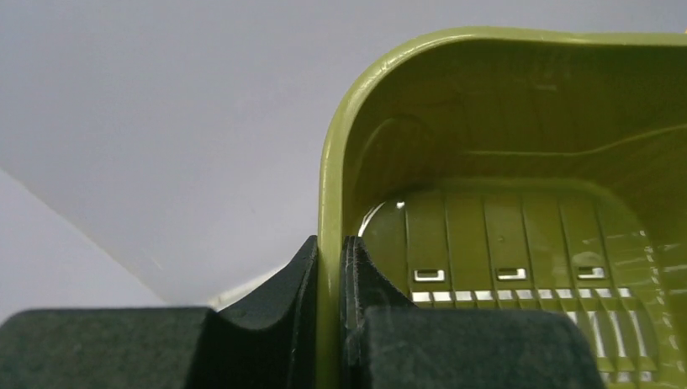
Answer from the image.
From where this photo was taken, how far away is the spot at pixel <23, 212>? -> 414 mm
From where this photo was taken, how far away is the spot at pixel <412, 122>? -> 228 mm
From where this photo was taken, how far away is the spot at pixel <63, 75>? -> 379 mm
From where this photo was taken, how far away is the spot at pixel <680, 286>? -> 266 mm
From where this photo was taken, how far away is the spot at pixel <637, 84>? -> 215 mm
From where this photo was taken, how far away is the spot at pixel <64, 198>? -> 454 mm
